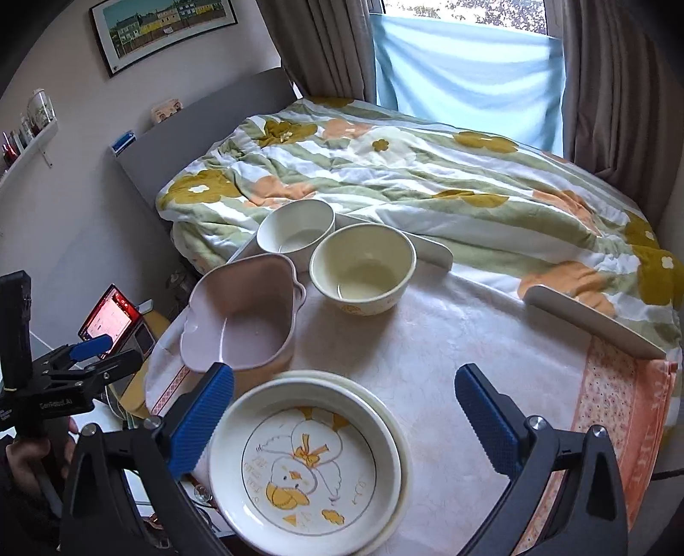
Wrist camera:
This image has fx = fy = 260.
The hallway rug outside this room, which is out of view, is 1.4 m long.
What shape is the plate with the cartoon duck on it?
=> The plate is round.
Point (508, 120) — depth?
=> ~0.905 m.
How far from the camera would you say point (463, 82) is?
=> ~0.893 m.
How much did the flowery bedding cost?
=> The photo can't tell me what the bedding cost.
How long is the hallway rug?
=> 1.4 m long.
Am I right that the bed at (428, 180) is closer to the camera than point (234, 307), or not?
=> No.
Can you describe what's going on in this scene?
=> Several bowls and plates sit on a cloth-covered table in a bedroom, with gripper jaws reaching in from the bottom of the view. Behind the table is a bed with floral bedding, next to a window with grey curtains and a light blue cloth across it. A framed picture and a small shelf hang on the wall to the left.
